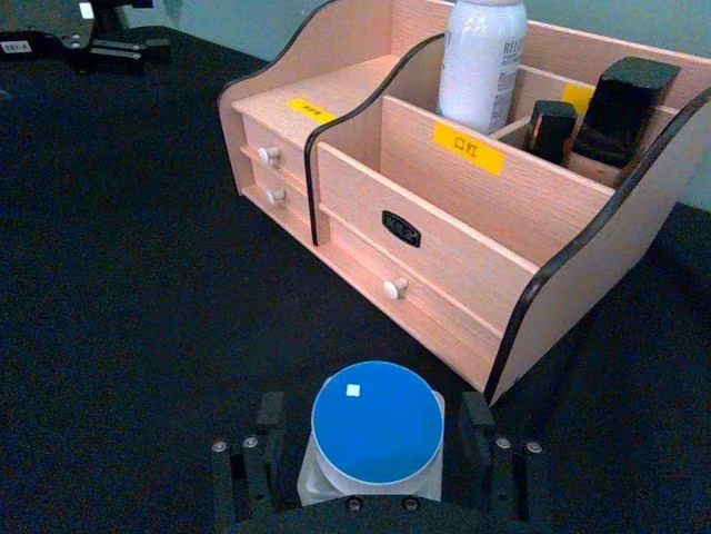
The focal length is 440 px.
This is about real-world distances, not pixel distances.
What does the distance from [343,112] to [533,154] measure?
0.142 meters

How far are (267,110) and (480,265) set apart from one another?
207mm

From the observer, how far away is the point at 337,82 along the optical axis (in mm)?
366

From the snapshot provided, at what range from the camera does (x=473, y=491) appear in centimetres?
21.4

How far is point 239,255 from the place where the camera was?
1.114ft

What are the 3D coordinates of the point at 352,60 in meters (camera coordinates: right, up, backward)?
(0.000, 0.187, -0.395)

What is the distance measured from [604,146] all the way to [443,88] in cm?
9.8

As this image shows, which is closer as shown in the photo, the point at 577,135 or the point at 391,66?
the point at 577,135

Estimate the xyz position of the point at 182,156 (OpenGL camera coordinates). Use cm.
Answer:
(-17.7, 11.5, -45.2)

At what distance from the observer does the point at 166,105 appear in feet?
1.788

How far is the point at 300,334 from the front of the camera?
0.283m

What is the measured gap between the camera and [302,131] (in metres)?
0.302

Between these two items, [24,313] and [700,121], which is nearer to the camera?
[700,121]

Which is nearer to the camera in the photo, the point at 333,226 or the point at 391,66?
the point at 333,226

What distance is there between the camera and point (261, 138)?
0.336 m

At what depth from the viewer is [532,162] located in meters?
0.227

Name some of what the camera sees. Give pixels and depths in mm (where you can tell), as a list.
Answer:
- watermelon frost [376, 431]
- worktop [133, 279]: 323 mm
- tiered storage box [444, 240]: 222 mm

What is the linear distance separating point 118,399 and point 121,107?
1.412 ft
